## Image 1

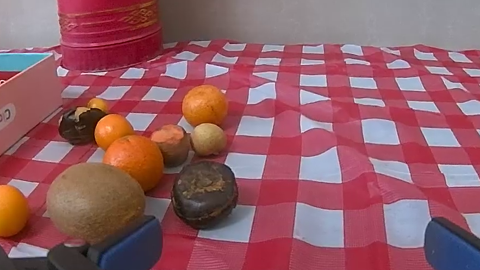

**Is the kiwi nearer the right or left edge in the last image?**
left

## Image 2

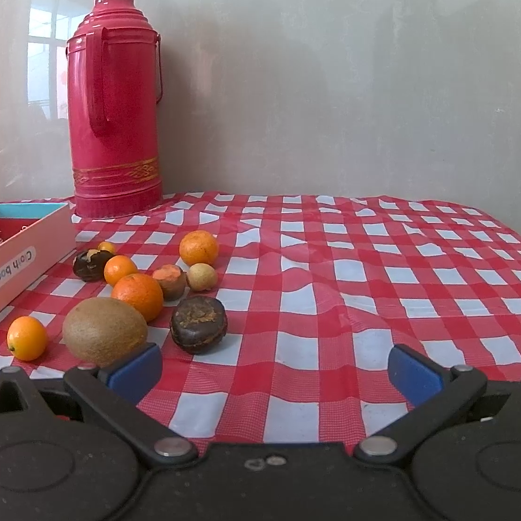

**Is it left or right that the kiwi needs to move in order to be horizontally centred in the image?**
right

